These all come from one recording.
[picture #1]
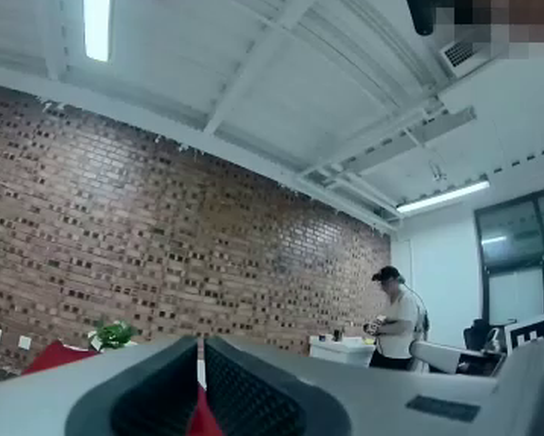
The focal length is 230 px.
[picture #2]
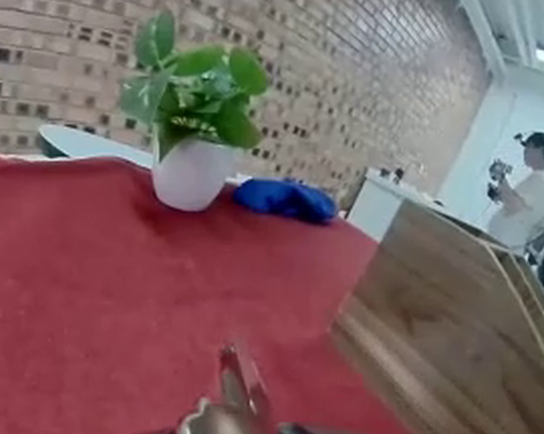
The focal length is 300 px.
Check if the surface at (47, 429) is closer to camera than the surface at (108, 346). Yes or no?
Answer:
yes
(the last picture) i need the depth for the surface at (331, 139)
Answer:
approx. 2.6 m
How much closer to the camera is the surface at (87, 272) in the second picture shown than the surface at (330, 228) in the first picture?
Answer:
3.9 m
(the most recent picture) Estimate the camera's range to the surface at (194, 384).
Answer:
approx. 0.2 m
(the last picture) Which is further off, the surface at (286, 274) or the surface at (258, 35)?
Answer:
the surface at (258, 35)
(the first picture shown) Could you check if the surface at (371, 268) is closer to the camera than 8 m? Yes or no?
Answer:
yes
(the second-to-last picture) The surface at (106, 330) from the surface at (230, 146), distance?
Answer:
approx. 2.9 m
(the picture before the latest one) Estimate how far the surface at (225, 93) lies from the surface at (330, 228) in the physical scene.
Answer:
approx. 2.7 m
